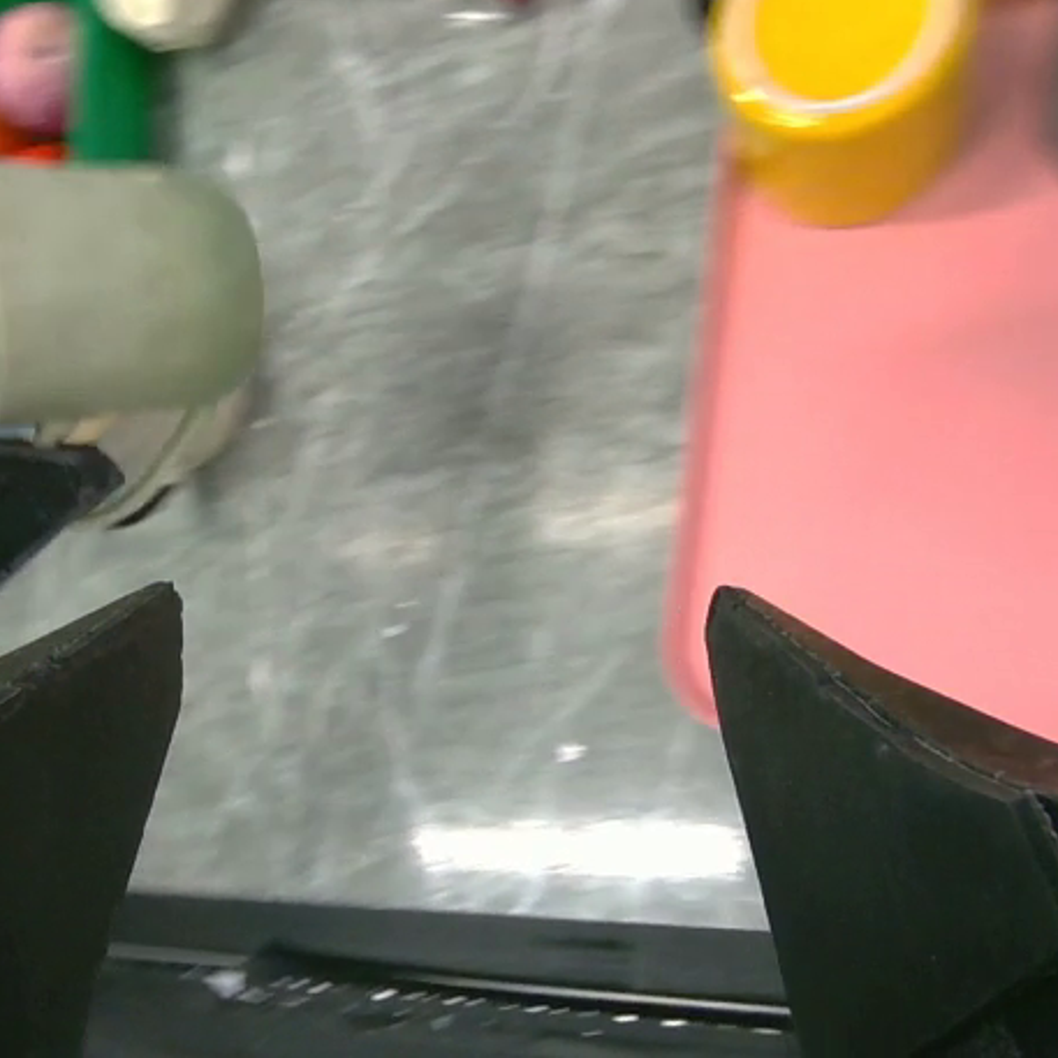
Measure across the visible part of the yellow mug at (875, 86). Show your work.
True size ≈ 8.1 cm
Edges: (718, 86), (966, 86)
Size in the image = 966 - 718 = 248 px
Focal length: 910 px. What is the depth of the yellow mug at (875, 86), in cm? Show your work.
Depth = focal length × true size / size in the image = 910 × 8.1 / 248 = 29.7 cm
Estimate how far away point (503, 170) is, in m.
0.453
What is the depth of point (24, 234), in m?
0.272
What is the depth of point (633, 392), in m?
0.412
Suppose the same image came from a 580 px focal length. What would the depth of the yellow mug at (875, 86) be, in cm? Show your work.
Depth = focal length × true size / size in the image = 580 × 8.1 / 248 = 18.9 cm
